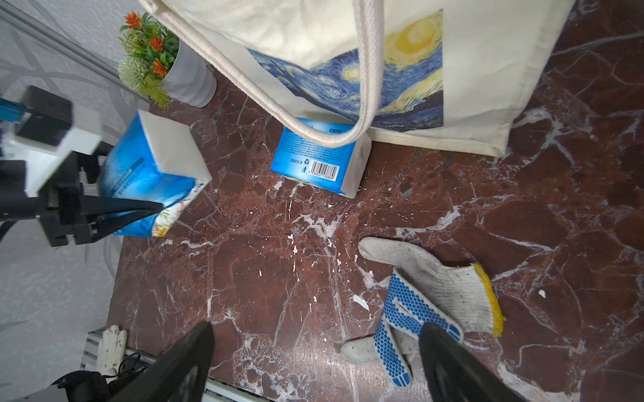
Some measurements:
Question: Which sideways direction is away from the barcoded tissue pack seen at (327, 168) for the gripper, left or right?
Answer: Left.

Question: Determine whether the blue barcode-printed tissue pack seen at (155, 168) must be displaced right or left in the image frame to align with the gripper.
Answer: Right.

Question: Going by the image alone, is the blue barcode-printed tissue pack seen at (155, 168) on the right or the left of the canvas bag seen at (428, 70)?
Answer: Left.

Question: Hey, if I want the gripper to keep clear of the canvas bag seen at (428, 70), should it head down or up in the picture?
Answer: Down.

